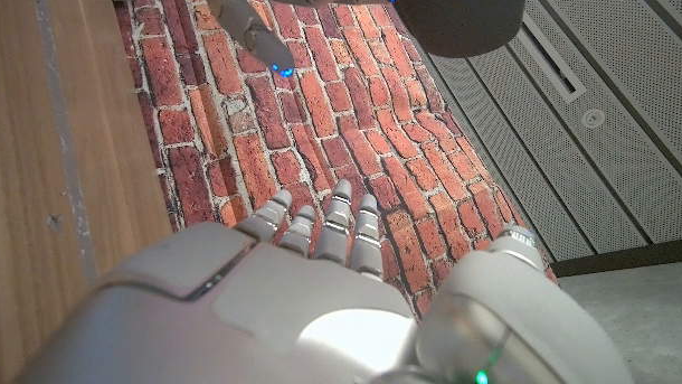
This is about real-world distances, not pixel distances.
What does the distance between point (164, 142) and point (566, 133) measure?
157.9 cm

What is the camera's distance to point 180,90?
1.994ft

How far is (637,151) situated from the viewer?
0.980 metres

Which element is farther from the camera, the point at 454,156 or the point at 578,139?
the point at 578,139

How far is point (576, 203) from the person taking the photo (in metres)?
1.174

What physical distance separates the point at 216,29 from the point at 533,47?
4.535 ft

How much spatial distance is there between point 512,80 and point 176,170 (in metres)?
1.546

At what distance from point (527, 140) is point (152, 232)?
5.223ft

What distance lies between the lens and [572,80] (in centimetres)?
108.9

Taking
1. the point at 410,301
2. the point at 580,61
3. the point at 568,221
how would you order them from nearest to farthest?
1. the point at 410,301
2. the point at 580,61
3. the point at 568,221

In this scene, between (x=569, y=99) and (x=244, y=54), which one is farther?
(x=569, y=99)

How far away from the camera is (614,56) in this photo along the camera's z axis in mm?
974

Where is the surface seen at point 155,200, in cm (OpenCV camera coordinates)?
(-33.0, 1.6, 45.7)

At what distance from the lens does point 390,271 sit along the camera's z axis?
575 mm

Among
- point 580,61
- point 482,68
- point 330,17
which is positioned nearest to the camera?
point 330,17

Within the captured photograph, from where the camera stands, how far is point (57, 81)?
11.20 inches

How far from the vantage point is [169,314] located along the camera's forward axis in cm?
5.3

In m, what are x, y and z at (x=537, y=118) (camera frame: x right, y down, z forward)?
(0.995, -0.344, 1.232)

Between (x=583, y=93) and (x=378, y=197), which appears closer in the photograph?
(x=378, y=197)

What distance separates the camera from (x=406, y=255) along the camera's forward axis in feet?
1.924

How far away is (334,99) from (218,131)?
313 millimetres

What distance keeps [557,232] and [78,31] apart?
1.801 m

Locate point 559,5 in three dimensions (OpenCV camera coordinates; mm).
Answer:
(956, -753, 1074)
